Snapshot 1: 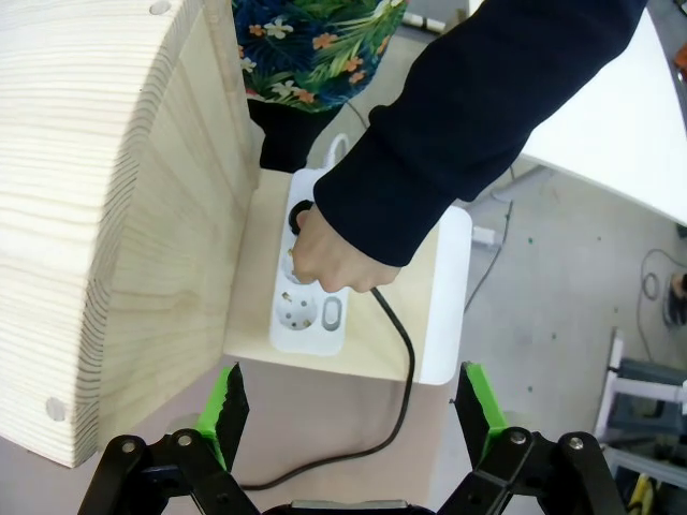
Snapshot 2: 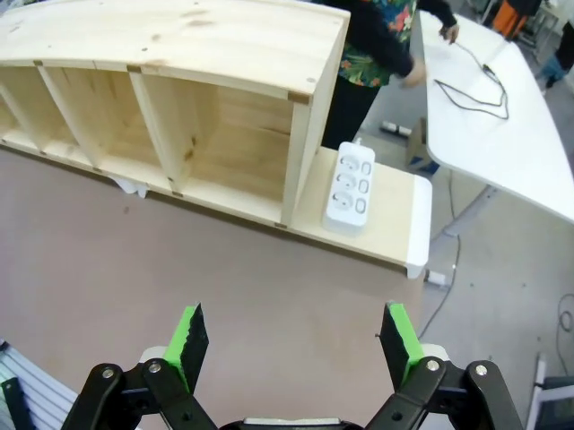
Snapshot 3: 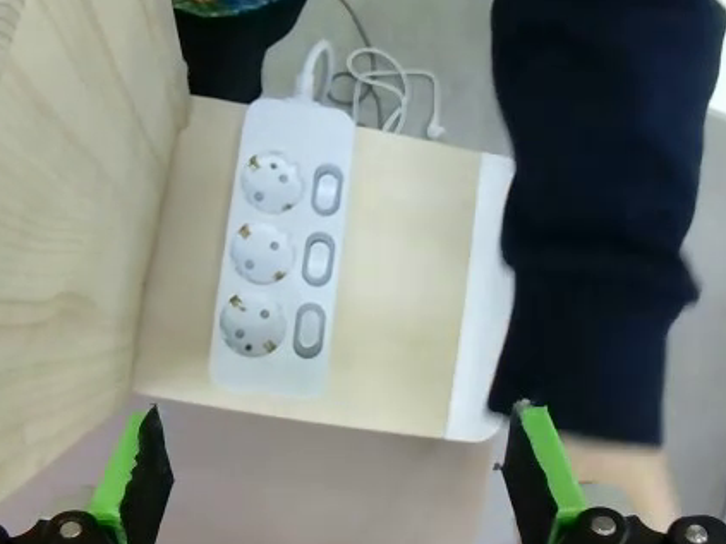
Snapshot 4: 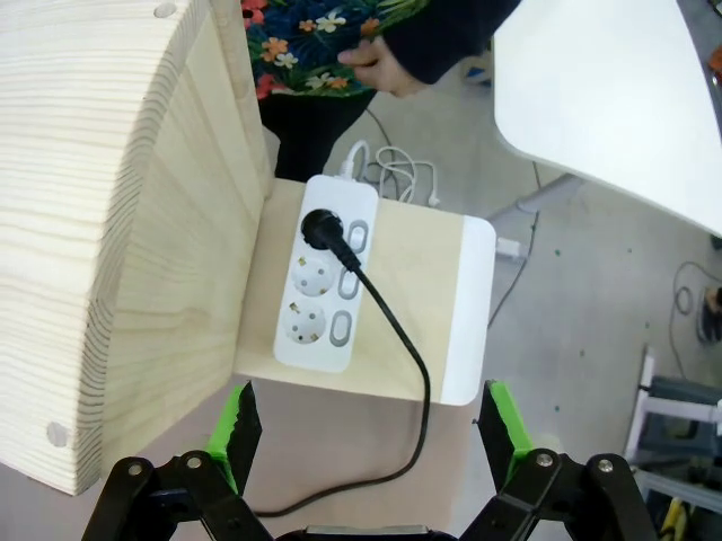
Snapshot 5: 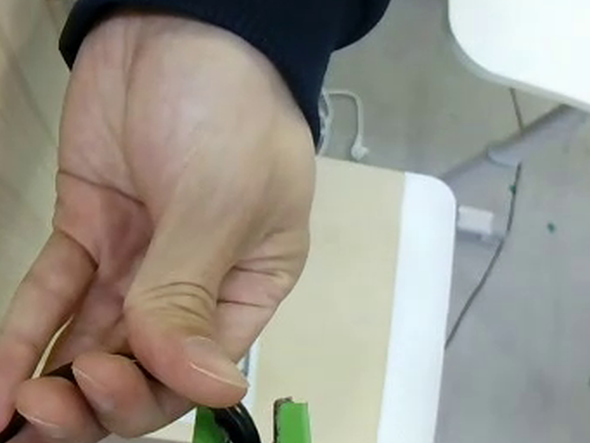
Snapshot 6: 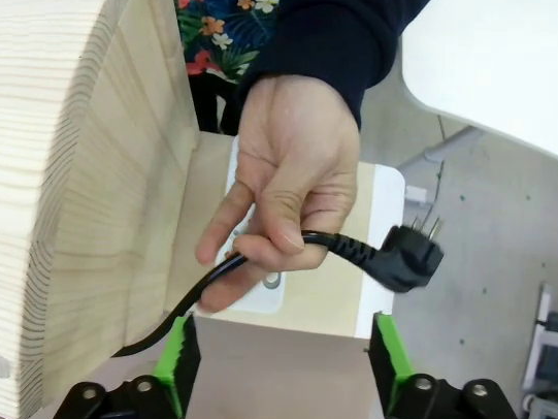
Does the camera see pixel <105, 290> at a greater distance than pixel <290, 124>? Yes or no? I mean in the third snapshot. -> No.
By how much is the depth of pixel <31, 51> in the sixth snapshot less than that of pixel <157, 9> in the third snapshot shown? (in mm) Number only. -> 140
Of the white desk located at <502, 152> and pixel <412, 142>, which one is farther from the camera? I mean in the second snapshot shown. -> pixel <412, 142>
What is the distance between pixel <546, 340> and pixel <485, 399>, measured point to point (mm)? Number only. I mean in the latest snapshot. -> 1784
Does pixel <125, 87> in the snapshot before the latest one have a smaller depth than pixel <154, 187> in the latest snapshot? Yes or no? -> Yes.
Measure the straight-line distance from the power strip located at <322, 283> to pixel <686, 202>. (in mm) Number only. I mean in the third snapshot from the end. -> 669
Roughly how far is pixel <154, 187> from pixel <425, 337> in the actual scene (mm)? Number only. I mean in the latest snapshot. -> 1370
